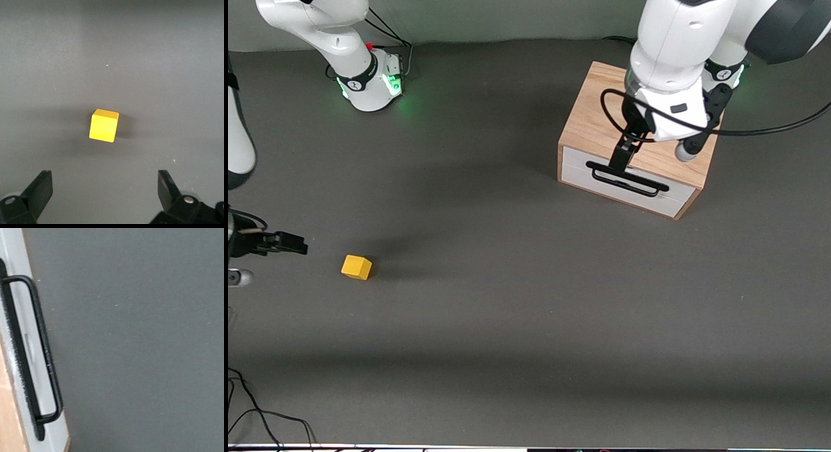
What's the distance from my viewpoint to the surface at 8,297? The depth is 38.8 centimeters.
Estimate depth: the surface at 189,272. Looks like 54.9 centimeters.
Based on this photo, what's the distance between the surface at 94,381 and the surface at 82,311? 11.0 centimeters
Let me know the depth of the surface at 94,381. Depth: 57.5 centimeters.
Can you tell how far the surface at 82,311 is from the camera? Somewhere near 55.7 centimeters.
